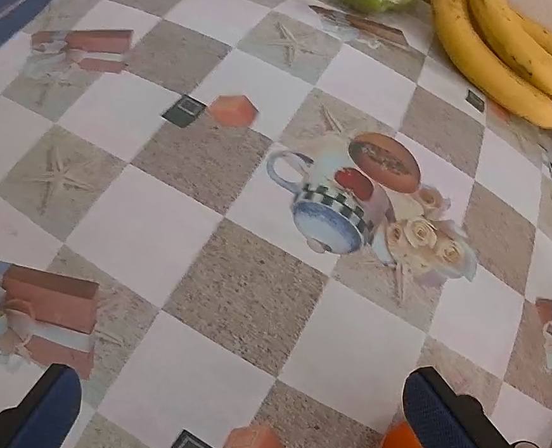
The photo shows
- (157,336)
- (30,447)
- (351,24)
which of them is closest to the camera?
(30,447)

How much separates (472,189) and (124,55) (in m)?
0.266

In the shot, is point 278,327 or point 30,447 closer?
point 30,447

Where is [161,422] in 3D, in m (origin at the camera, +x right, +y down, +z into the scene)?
(-0.052, 0.092, 0.158)

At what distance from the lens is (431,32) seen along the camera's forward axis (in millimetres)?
340

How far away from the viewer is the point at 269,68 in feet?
0.866

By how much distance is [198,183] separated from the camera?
0.216 m

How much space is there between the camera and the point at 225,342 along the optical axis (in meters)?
0.181

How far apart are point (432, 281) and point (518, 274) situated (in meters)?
0.077

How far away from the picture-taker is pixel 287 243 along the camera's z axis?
0.689 ft

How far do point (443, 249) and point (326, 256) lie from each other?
0.258ft

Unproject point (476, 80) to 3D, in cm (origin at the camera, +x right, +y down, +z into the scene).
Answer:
(18.0, -12.9, 29.8)

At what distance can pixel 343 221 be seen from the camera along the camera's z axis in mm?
222

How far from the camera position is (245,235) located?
0.208m

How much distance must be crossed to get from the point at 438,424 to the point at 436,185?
191mm

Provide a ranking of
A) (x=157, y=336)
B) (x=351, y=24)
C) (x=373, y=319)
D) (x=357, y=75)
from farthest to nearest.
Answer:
1. (x=351, y=24)
2. (x=357, y=75)
3. (x=373, y=319)
4. (x=157, y=336)

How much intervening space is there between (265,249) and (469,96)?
233 millimetres

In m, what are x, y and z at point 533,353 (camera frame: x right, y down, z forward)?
(0.175, 0.081, 0.209)

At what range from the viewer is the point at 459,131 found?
0.896ft

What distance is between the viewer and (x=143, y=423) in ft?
0.513

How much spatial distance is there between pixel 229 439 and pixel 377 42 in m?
0.313

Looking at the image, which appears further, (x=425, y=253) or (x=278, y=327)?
(x=425, y=253)
